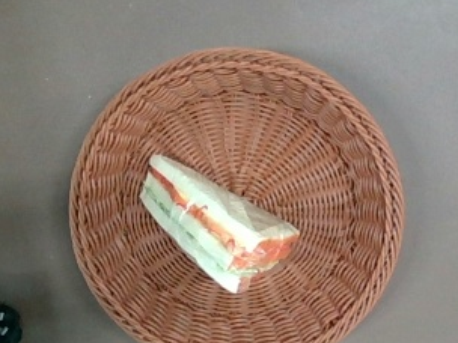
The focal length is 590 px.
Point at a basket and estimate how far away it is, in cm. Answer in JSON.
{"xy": [261, 122], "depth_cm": 53.3}
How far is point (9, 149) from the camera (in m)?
0.557
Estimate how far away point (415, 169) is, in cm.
55.6
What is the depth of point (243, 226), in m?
0.451
